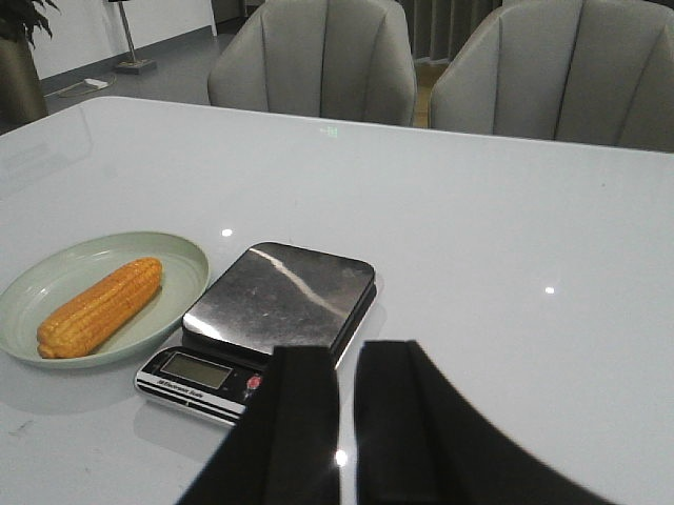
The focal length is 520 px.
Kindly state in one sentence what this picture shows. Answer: The picture shows a gripper above a white table on which a digital scale sits next to a plate holding an ear of corn.
how far away is the scale located at x=279, y=294 from the camera in this shot Answer: 465mm
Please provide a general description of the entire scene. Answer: A white table holds a pale green plate with an orange-yellow ear of corn on it, beside a digital scale with a shiny top. Grey chairs stand along the far side of the table. The dark fingers of a gripper extend into view from the bottom edge.
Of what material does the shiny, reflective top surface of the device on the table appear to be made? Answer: It appears to be made of polished metal.
Going by depth from the camera, is the spot at pixel x=566, y=145 the nearer one relative to the spot at pixel x=97, y=255? Write 1 for yes and 0 for no. Answer: 0
How far back from the lens is the plate located at x=180, y=259? Answer: 567mm
What is the depth value of the corn located at x=100, y=307? Answer: 457mm
